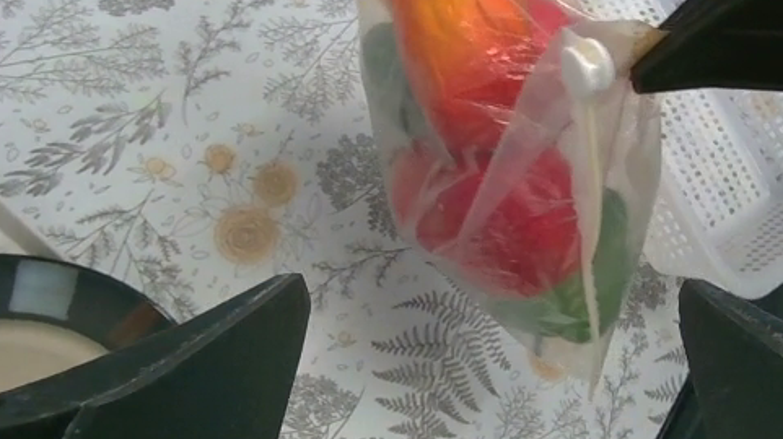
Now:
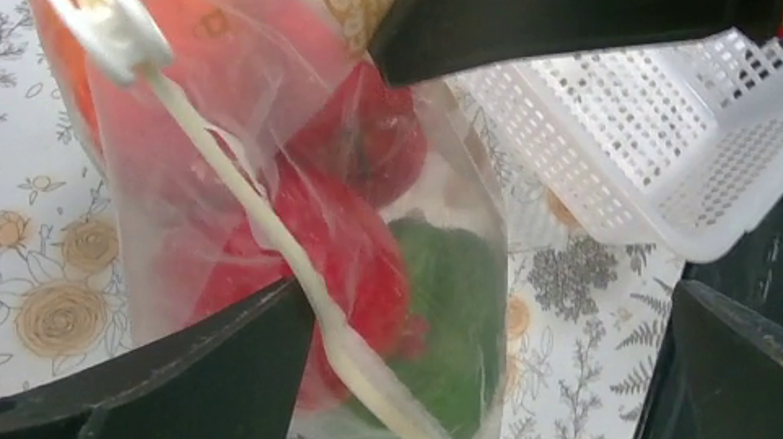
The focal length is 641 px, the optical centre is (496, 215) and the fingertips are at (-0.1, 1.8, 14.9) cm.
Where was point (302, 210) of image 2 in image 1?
[541, 178]
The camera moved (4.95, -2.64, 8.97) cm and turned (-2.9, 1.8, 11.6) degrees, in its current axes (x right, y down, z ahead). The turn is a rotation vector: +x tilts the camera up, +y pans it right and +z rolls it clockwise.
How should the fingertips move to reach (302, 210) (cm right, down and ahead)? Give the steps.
Same point in image 1: (541, 178)
Lens distortion: small
With the camera's turn undone = (541, 178) rotated by (2.9, -1.8, -11.6) degrees = (509, 139)
Shift in x = 509 - 302 = 207 px
Pixels from centre = 509 - 496 = 13 px
Depth = (focal length * move right - pixels from centre * move ahead) / shift = (641 * 4.95 - 13 * 8.97) / 207 = (3172.95 - 116.61) / 207 = 3056.34 / 207 = 14.8 cm
Right of the camera = (x - centre x) * depth / focal length = (302 - 496) * 14.8 / 641 = -4.5 cm
Down from the camera = (y - centre y) * depth / focal length = (210 - 215) * 14.8 / 641 = -0.1 cm
Offset = (right, down, depth) - fingertips = (-4.5, -0.1, 14.8) - (-0.1, 1.8, 14.9) = (-4.4, -1.9, -0.1) cm
Between the fingers? maybe
